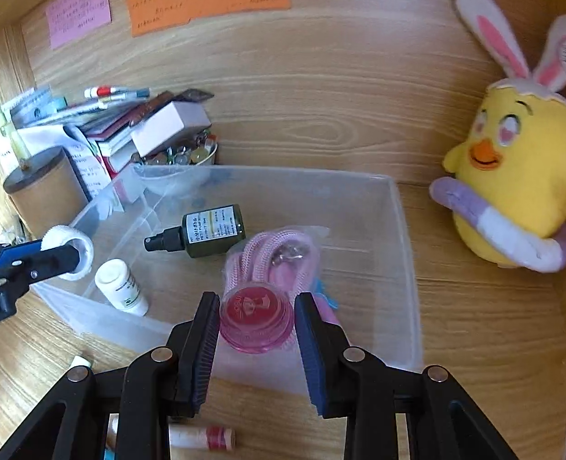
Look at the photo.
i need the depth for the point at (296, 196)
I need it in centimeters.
24.4
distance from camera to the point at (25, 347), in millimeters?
172
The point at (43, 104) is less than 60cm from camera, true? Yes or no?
yes
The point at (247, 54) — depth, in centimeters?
27.6
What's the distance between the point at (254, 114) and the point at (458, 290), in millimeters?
294
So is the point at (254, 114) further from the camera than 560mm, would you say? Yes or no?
no
